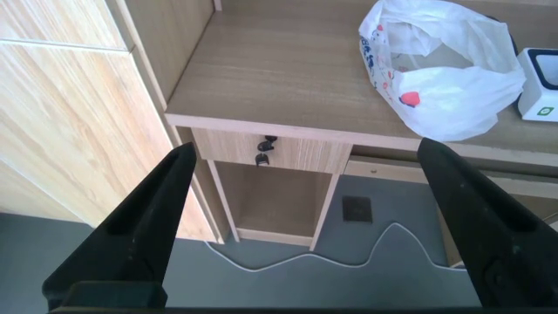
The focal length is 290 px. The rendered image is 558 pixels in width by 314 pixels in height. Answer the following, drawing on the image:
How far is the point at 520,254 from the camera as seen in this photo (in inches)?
2.97

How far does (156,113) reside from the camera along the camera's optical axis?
17.66 inches

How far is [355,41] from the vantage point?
568 mm

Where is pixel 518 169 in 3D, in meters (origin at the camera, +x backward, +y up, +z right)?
(-0.514, -0.007, 0.415)

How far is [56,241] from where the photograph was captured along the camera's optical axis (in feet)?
3.158

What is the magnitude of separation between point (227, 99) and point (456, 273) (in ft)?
3.123

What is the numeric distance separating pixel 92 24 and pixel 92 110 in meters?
0.166

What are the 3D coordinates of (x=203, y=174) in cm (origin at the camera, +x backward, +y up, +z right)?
(-65.9, -2.3, -18.1)

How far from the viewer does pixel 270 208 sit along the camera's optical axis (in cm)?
94.1

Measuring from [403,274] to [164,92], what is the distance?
2.990 feet

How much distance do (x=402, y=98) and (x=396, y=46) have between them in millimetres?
217

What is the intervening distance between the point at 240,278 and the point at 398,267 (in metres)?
0.525

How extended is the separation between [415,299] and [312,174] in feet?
1.687

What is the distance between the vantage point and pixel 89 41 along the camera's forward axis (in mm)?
355

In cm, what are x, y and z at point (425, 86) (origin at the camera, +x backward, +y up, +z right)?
(-37.0, 10.0, 18.1)

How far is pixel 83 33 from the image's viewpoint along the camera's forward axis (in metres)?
0.348

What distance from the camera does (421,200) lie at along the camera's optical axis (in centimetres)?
110.7

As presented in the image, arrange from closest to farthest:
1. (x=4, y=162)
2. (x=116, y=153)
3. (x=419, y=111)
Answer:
(x=419, y=111), (x=116, y=153), (x=4, y=162)

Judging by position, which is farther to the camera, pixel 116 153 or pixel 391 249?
pixel 391 249

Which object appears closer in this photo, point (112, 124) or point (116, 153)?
point (112, 124)

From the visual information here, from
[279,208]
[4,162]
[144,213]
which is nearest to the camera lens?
[144,213]

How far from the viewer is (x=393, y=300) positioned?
925 mm

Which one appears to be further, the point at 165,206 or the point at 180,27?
the point at 180,27
